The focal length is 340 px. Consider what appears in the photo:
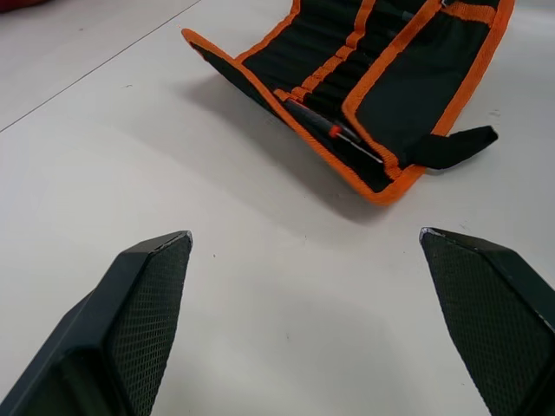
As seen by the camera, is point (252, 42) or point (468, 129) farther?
point (252, 42)

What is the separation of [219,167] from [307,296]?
0.104m

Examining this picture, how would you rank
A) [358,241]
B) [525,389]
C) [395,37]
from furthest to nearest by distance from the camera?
[395,37] → [358,241] → [525,389]

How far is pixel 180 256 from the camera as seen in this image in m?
0.096

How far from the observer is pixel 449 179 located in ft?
0.683

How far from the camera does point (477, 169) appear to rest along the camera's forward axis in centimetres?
21.2

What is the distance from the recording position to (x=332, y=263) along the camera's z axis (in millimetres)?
177

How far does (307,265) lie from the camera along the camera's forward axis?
0.177 metres

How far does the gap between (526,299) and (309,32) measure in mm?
275

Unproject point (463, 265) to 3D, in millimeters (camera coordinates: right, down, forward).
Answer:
(44, 14, 81)

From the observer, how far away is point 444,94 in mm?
232

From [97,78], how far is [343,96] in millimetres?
211

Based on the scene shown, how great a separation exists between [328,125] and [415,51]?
105 millimetres

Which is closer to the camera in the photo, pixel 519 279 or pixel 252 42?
pixel 519 279

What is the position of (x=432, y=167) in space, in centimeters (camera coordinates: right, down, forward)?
(9.3, -2.4, 20.6)

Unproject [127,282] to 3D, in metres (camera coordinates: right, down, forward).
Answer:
(-0.029, 0.015, 0.066)

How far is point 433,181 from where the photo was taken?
208mm

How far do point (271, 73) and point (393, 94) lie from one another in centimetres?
9.2

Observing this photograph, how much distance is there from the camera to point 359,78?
0.797ft

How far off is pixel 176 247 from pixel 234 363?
7.2 cm

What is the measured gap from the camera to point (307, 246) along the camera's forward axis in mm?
185

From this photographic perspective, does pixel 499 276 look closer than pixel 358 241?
Yes

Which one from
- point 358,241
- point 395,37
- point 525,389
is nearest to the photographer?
point 525,389
